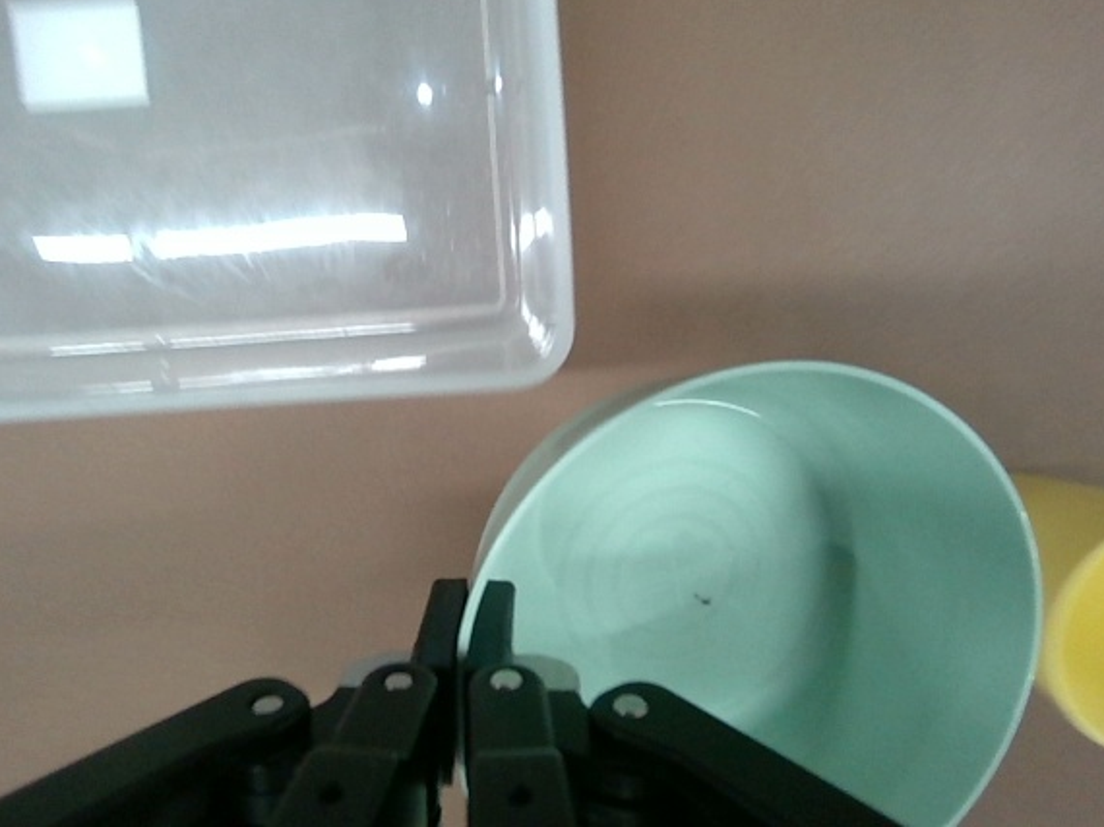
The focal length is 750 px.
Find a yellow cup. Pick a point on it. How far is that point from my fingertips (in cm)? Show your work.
Where the fingertips would meet: at (470, 654), depth ≈ 16.4 cm
Yellow cup: at (1081, 521), depth ≈ 22.7 cm
Forward = object depth - fingertip depth = 22.7 - 16.4 = 6.3 cm
Right of the fingertips ≈ 18.3 cm
Down from the fingertips ≈ -1.6 cm
Total distance = sqrt(forward^2 + right^2 + down^2) = sqrt(6.3^2 + 18.3^2 + (-1.6)^2) = 19.4 cm
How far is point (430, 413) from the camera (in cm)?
28.8
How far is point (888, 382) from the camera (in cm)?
14.0
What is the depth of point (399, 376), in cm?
28.3
